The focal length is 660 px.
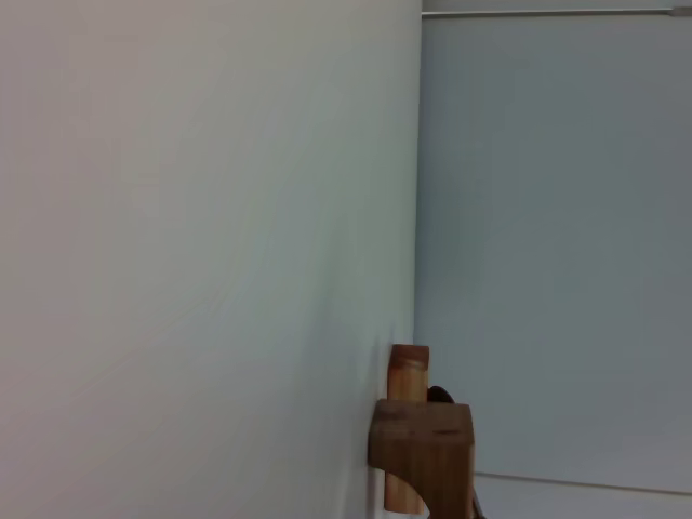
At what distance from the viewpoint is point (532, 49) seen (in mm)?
431

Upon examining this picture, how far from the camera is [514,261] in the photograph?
0.490 metres

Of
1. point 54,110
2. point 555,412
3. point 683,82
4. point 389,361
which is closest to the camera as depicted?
point 54,110

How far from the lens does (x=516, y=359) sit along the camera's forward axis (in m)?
0.526

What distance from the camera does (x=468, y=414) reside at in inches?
7.52

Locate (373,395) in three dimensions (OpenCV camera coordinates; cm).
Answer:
(1.0, 3.9, 19.4)

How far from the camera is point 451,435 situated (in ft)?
0.586

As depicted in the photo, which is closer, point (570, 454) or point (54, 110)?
point (54, 110)

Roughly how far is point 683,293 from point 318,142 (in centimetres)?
45.5

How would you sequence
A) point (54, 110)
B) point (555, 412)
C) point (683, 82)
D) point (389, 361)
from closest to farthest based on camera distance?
point (54, 110) → point (389, 361) → point (683, 82) → point (555, 412)

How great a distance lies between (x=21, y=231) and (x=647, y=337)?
0.531 meters

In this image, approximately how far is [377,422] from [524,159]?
0.319 m

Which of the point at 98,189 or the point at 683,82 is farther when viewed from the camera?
the point at 683,82

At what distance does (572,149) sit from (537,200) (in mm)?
41

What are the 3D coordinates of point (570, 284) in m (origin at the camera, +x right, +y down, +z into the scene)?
(0.171, 0.017, 0.491)

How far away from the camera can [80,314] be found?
38 mm

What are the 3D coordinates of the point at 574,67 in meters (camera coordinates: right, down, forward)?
(0.153, -0.126, 0.431)

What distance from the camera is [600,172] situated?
454 millimetres

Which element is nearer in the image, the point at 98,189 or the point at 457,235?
the point at 98,189

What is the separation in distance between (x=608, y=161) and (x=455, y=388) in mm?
217

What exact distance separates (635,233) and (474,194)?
4.52 inches

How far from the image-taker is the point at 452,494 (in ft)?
0.576

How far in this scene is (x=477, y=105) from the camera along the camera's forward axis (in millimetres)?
450
